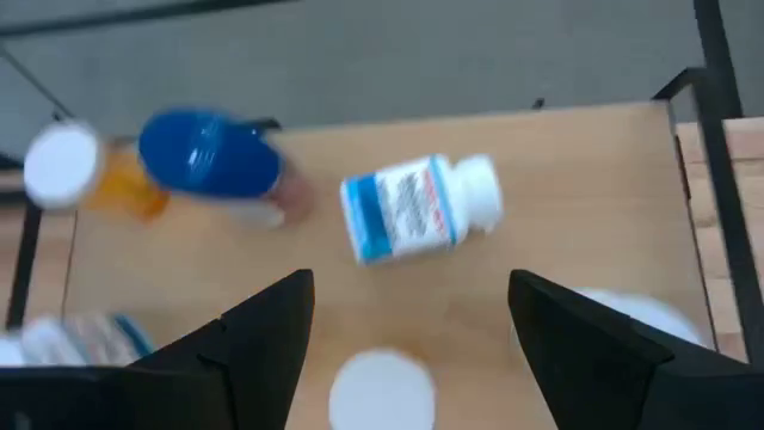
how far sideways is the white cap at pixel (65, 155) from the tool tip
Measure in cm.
left: 18.8 cm
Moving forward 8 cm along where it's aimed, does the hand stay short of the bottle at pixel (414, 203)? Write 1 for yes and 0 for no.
1
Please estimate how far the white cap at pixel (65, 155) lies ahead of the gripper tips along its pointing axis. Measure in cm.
11.8 cm
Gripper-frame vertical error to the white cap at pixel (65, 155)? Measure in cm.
up: 1.3 cm
